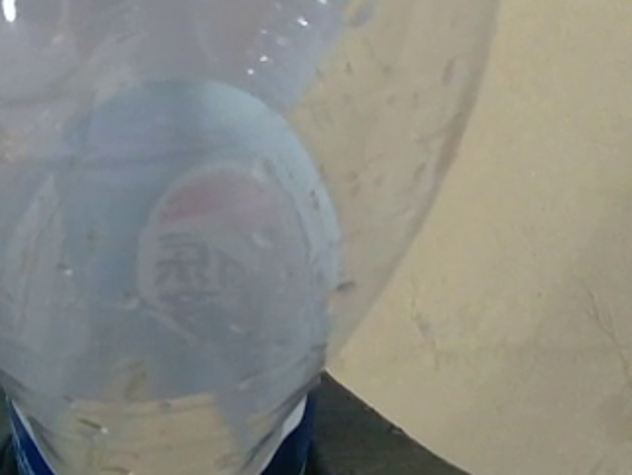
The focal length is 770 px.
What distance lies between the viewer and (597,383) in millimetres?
380

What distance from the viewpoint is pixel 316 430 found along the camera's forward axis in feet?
0.30

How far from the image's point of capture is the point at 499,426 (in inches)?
15.77

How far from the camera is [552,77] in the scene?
1.553 ft

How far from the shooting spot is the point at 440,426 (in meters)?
0.42

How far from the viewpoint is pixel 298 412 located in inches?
3.79

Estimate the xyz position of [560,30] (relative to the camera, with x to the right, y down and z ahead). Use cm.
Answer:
(14.8, -12.7, 48.4)

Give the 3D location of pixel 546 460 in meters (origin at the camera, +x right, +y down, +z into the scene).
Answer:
(0.107, 0.104, 0.379)

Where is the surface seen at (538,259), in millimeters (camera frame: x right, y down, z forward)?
(117, 11, 427)

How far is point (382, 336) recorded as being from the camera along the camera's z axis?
1.544 ft

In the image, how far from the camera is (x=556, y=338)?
40.2 centimetres

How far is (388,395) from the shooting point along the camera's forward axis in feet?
1.47

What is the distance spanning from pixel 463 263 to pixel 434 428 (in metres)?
0.10
